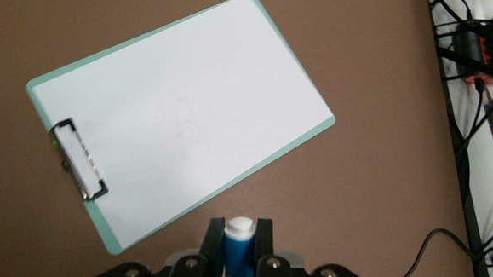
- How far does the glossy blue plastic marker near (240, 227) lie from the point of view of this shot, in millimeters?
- 148 millimeters, roughly.
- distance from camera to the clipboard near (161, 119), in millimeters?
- Approximately 392 millimeters.
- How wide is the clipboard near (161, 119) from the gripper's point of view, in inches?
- Probably around 12.1 inches.
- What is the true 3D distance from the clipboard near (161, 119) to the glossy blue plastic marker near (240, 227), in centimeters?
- Around 27.3 centimeters, point to point.
